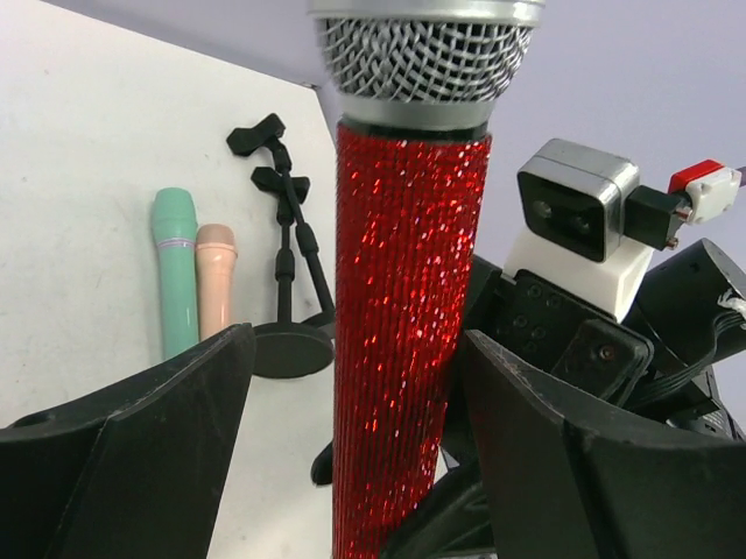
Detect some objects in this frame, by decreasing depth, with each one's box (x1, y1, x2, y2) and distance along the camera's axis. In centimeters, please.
- pink microphone: [196, 224, 238, 340], 49.7 cm
- black microphone stand: [227, 113, 335, 378], 48.2 cm
- green microphone: [152, 187, 199, 360], 47.5 cm

